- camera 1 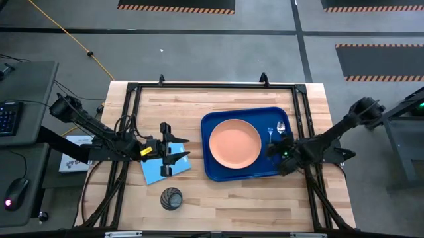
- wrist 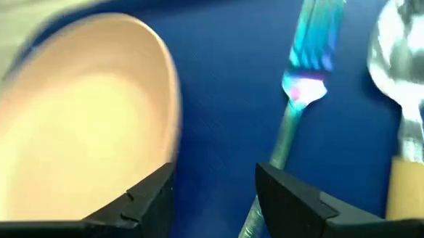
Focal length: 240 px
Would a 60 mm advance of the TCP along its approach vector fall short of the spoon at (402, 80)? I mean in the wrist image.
no
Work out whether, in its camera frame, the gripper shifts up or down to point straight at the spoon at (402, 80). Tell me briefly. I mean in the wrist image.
Going by the hand-eye camera, the hand must shift toward the spoon at (402, 80) up.
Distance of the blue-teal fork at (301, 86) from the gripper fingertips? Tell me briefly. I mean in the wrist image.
Measured from the fingertips, the blue-teal fork at (301, 86) is 96 mm away.
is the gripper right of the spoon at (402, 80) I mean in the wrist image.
no
